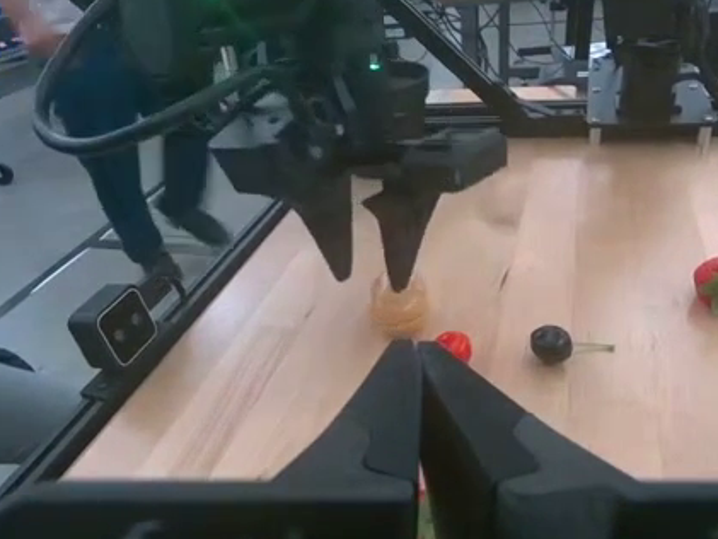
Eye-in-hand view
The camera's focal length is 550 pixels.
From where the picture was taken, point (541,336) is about 34.2 cm away.
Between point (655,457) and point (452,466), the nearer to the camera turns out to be point (452,466).
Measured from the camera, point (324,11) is 28.3 cm away.
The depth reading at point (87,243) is 290.7 cm.
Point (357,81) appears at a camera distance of 29.6 cm.
